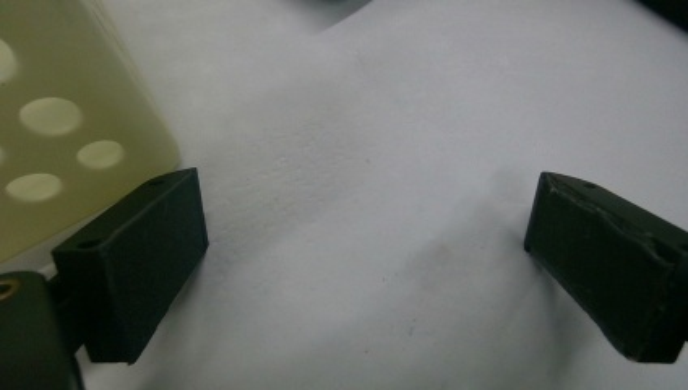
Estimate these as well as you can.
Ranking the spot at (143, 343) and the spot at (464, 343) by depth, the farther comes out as the spot at (464, 343).
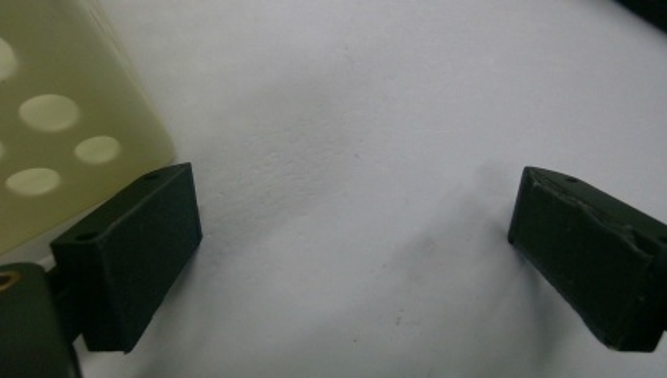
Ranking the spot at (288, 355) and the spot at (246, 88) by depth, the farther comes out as the spot at (246, 88).
